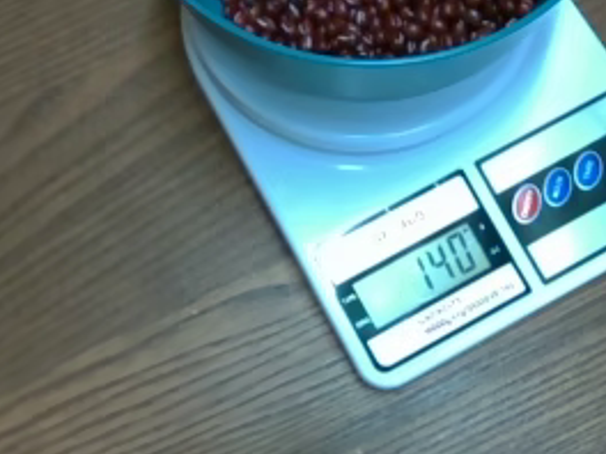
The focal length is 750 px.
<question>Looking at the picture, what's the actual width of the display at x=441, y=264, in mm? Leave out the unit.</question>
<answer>21</answer>
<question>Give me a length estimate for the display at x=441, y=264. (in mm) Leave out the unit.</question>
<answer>51</answer>
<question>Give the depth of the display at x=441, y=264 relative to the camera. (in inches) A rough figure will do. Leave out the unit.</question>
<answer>11</answer>
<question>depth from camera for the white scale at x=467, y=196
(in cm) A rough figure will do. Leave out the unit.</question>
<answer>29</answer>
